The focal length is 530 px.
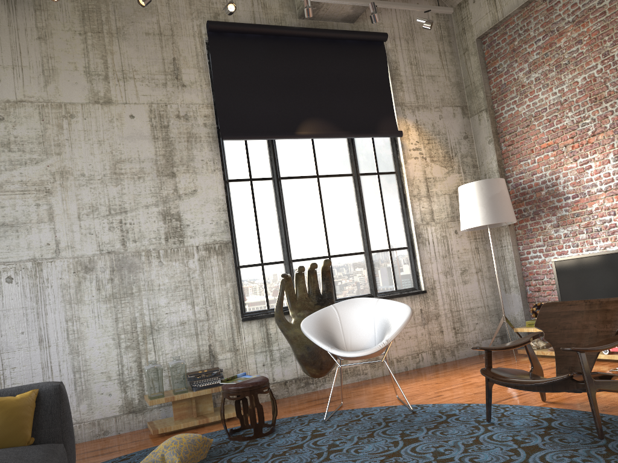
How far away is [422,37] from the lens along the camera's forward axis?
7.63m

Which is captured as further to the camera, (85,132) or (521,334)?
(521,334)

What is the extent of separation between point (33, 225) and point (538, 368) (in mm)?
4909

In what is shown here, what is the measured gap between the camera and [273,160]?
6587 millimetres

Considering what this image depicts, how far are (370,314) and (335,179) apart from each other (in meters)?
2.26

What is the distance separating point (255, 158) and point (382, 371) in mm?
3064

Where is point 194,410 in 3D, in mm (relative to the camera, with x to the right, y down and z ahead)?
(-1146, 1612, 5333)

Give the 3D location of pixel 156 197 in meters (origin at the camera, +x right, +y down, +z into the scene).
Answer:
(-1.68, -0.57, 5.91)

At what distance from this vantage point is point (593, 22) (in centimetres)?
596

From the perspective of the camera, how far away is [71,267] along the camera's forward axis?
5.49 metres

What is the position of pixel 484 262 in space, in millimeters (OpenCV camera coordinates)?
(2462, 194, 7511)

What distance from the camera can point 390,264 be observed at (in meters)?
7.05

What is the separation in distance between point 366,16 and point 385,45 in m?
0.47

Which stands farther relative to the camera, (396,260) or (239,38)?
(396,260)

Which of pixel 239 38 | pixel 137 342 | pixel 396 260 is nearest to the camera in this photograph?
pixel 137 342

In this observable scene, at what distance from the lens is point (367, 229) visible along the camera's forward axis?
6.97 meters

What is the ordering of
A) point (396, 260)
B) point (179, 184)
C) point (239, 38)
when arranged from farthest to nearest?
point (396, 260) → point (239, 38) → point (179, 184)

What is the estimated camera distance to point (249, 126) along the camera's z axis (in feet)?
21.1

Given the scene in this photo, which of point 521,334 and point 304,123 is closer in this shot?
point 304,123

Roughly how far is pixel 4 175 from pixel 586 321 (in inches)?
216

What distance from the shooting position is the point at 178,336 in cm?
580

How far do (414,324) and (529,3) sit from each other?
4.30 m

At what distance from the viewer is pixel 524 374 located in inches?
159
